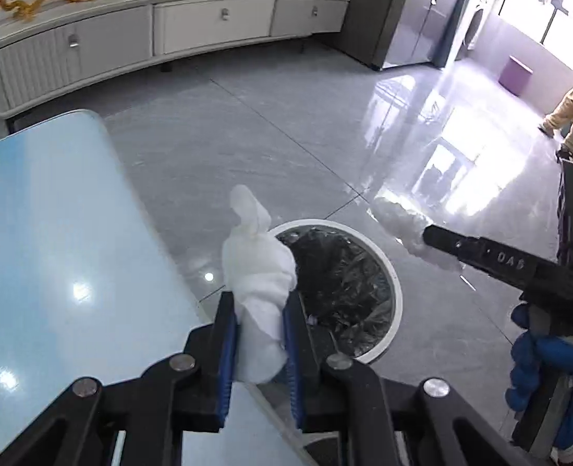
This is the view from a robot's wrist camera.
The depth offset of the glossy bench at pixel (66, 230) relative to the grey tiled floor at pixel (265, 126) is -91 cm.
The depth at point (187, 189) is 86 cm.
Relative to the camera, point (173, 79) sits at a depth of 120 cm.
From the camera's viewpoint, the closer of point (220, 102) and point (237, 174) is point (237, 174).
